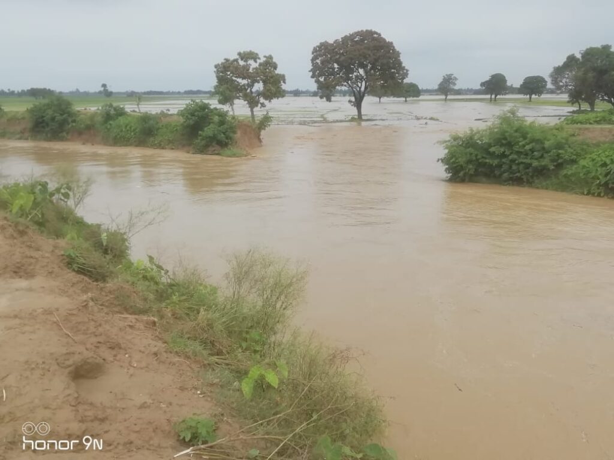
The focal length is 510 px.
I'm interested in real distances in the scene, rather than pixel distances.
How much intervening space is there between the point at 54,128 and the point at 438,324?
106ft

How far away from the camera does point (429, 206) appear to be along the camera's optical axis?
1434cm

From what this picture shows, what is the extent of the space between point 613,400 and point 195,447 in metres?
4.36

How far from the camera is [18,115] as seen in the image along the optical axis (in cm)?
3531

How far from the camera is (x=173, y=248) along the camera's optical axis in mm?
10055

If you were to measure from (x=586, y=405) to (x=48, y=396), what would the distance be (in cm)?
499

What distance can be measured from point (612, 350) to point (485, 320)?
1528 mm

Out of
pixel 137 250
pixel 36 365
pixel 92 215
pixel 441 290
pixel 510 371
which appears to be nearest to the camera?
pixel 36 365

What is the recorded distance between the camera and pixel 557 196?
15.9m

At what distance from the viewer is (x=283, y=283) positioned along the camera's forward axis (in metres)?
6.10

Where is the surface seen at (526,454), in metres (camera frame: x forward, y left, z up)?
(4.59, -1.97, -2.02)

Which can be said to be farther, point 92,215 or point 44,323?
point 92,215

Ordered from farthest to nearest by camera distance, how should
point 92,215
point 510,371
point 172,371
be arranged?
point 92,215, point 510,371, point 172,371

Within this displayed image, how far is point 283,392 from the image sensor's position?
4426mm

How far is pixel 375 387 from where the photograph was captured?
18.2 feet

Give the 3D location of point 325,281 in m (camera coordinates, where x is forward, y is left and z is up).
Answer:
(8.42, -0.31, -0.85)

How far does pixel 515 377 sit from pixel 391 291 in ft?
8.72

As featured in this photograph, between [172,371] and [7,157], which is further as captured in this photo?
[7,157]

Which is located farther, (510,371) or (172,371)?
(510,371)

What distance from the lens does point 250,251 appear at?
7.23m

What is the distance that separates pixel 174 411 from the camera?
384 centimetres

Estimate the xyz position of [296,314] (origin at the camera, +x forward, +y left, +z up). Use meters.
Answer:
(6.98, 0.14, -1.16)

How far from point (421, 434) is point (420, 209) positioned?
965 cm
